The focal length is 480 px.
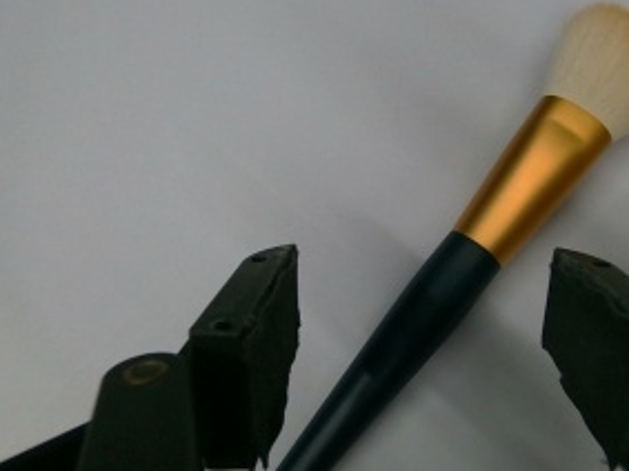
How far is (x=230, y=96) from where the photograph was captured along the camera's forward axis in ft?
0.556

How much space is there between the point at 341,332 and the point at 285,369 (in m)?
0.051

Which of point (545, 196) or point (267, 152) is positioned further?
point (267, 152)

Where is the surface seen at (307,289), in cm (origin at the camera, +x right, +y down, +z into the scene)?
(-0.2, 1.6, 14.5)

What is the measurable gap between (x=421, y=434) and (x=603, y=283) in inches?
2.76

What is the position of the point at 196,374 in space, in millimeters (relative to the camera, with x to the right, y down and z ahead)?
(-16, 19, 70)

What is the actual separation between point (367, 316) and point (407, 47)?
8.8 cm

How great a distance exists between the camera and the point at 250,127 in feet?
0.538

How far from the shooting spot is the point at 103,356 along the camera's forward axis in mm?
159

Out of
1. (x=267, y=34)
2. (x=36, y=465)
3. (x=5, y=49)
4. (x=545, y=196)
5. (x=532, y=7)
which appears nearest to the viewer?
(x=36, y=465)

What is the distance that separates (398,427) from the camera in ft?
0.419

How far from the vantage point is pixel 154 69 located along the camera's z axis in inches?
7.14

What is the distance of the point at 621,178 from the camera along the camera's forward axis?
127 millimetres

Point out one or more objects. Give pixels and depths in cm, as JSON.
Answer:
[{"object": "gold ferrule", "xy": [534, 178], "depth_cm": 12.0}, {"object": "makeup brush", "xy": [461, 278], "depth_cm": 12.1}]

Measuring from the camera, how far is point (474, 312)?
0.425 feet

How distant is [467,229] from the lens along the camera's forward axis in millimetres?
123

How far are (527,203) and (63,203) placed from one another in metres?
0.152

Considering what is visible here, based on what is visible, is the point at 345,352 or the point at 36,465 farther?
the point at 345,352
